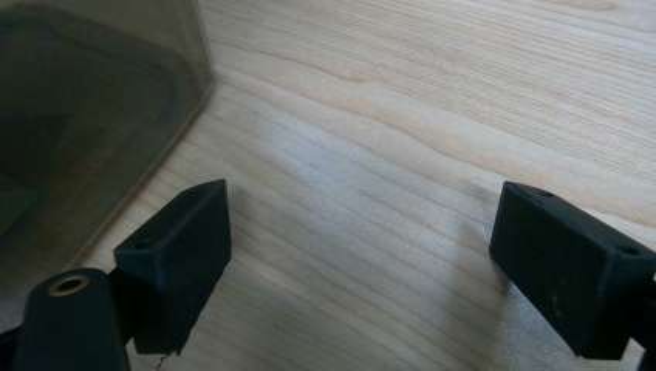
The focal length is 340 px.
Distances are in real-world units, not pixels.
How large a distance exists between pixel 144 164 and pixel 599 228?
5.03 inches

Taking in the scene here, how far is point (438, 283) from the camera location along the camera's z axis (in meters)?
0.097

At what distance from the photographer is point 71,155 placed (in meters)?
0.116

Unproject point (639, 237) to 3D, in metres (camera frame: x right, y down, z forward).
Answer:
(0.097, 0.016, 0.104)

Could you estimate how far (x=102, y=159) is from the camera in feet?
0.378

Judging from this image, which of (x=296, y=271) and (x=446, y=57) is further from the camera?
(x=446, y=57)

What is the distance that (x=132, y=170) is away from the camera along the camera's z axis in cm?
11.5

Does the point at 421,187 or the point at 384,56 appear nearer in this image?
the point at 421,187

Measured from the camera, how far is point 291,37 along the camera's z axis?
0.146m

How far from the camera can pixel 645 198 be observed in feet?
0.360

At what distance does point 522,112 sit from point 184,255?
0.412 feet

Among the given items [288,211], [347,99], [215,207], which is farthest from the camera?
[347,99]

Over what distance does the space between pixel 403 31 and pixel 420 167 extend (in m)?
0.070

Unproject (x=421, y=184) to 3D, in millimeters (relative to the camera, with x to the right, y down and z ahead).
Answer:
(31, 0, 113)

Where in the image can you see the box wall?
(85, 116)

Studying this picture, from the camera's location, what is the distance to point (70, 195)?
0.357 feet

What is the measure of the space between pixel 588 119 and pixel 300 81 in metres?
0.110

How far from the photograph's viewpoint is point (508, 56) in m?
0.141
